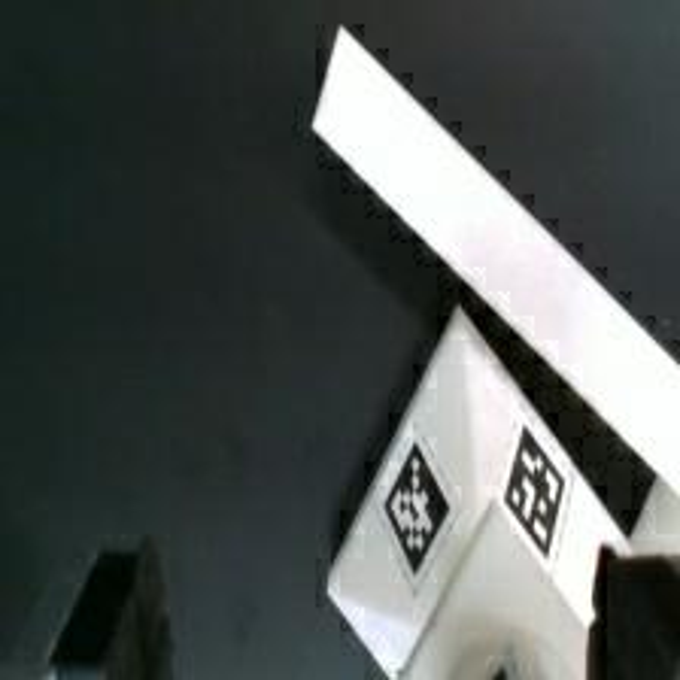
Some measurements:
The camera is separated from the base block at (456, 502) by 17.1cm.
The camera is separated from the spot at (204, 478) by 20.5cm.
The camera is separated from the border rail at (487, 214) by 15.4cm.
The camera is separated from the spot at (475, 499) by 16.7cm.
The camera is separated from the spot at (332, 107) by 15.4cm.
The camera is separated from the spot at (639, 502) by 18.5cm.
